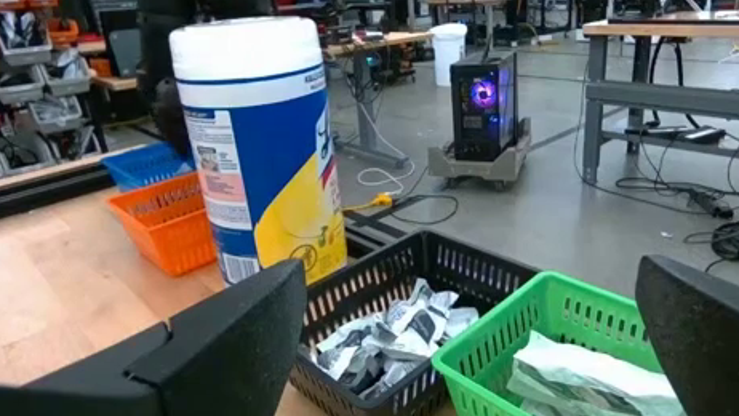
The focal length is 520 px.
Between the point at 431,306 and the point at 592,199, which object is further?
the point at 592,199

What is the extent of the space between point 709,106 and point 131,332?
239.0cm

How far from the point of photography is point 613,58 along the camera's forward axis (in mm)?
2663

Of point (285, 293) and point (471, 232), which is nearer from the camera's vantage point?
point (285, 293)

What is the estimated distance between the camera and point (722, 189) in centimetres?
241.2

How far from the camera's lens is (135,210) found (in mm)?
537

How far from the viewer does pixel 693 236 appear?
2060mm

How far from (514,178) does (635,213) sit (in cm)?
61.8

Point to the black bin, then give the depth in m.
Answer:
(392, 330), 0.321 m

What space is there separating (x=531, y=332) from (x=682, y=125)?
2971 millimetres

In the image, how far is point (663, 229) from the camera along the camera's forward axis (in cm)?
214.6

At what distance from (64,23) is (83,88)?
253 millimetres

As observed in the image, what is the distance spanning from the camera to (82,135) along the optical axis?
7.342ft

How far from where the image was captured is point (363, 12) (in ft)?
15.049

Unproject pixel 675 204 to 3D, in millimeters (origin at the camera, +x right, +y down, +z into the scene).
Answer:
(1476, -18, 2345)

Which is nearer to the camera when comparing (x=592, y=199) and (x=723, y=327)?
(x=723, y=327)

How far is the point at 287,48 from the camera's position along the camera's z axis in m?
0.359

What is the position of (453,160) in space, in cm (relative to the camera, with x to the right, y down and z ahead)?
(45.1, -25.1, 270.6)
